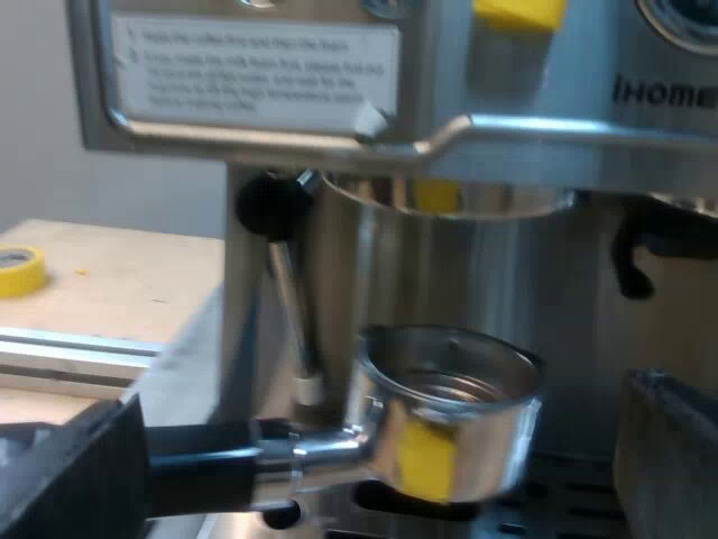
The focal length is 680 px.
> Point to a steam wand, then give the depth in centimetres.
(290, 302), 32 centimetres
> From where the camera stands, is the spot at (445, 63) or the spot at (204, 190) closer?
The spot at (445, 63)
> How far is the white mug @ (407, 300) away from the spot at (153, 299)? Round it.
I don't see the white mug anywhere in the frame.
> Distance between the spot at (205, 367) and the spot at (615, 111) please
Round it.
Approx. 30 centimetres
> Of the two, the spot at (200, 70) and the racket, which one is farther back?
The camera can't see the racket from here.
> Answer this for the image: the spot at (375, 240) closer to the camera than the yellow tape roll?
Yes
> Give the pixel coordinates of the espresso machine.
(528, 100)
